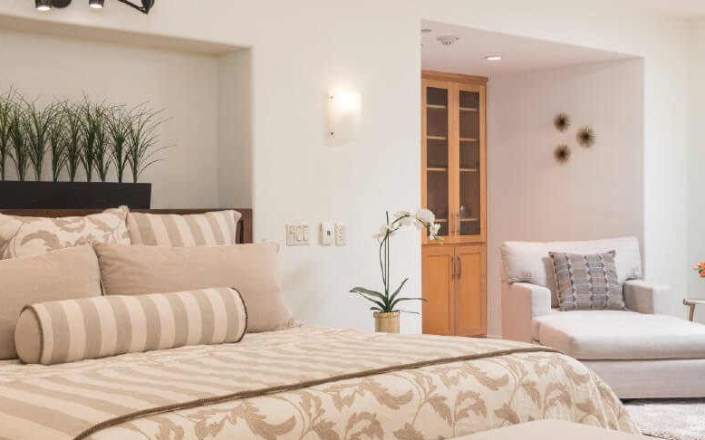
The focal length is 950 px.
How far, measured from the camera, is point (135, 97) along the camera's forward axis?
4.45 m

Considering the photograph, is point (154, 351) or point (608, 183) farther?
point (608, 183)

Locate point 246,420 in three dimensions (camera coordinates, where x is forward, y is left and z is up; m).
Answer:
(2.16, 0.24, -0.45)

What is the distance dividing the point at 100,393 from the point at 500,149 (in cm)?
566

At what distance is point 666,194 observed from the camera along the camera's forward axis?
6.79 metres

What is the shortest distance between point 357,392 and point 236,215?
1.93 metres

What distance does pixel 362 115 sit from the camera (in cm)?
505

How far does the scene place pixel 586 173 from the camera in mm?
6945

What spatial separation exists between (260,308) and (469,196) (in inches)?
166

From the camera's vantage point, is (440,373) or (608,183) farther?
(608,183)

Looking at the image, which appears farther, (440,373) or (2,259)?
(2,259)

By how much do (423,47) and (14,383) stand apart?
14.3 feet

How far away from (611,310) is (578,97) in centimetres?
182

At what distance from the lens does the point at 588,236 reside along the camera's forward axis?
6.96 meters

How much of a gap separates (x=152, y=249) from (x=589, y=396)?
161 cm

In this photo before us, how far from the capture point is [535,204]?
7290 millimetres

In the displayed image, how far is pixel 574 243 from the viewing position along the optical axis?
6243 mm

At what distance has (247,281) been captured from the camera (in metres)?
3.59

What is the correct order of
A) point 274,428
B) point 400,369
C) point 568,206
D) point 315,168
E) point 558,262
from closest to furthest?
point 274,428 < point 400,369 < point 315,168 < point 558,262 < point 568,206

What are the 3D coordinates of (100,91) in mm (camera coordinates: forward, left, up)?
(4318, 1142, 581)

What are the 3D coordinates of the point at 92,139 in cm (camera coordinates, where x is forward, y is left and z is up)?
(413, 112, 35)

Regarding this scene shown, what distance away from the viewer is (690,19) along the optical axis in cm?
697

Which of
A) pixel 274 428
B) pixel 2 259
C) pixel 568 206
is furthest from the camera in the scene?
pixel 568 206
